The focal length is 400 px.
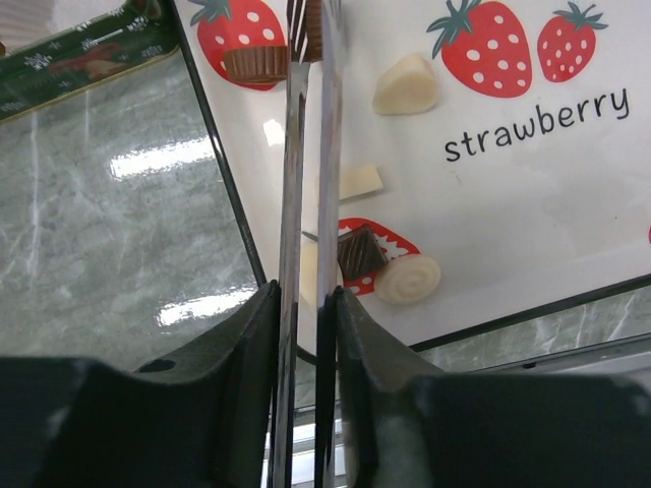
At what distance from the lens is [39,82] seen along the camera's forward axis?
0.642 ft

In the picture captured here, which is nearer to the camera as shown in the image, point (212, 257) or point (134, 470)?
point (134, 470)

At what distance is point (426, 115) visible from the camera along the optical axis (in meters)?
0.22

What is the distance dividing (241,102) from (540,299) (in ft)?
0.68

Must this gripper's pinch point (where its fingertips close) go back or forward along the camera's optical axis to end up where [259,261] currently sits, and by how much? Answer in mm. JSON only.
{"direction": "forward", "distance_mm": 71}

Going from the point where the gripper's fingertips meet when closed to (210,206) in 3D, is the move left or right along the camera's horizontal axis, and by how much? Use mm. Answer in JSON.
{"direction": "left", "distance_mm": 61}

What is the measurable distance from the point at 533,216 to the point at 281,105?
0.16 metres

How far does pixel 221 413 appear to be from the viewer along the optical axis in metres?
0.07

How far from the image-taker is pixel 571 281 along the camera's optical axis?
9.28 inches

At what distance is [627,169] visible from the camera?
0.23m

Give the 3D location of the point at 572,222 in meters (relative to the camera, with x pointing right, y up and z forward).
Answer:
(0.146, 0.014, 0.232)

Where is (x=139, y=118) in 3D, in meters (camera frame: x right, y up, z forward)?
(-0.105, 0.073, 0.225)

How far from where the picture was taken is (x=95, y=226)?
23.4 centimetres

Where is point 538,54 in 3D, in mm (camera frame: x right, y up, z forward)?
(120, 108, 220)

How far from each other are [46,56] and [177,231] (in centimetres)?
10.3

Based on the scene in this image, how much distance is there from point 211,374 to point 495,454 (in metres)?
0.05

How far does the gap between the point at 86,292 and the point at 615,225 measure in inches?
12.54

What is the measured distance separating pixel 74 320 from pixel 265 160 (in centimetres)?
15.3

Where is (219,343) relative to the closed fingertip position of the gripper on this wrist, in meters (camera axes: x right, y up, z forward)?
(-0.018, -0.004, -0.061)

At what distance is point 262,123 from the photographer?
8.81 inches

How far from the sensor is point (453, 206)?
230 mm

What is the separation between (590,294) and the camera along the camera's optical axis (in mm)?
225

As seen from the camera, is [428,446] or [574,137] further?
[574,137]

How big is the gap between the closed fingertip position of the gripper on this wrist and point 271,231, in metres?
0.09

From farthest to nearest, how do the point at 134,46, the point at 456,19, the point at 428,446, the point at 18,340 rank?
1. the point at 18,340
2. the point at 456,19
3. the point at 134,46
4. the point at 428,446

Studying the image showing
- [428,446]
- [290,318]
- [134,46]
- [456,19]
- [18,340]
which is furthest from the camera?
[18,340]
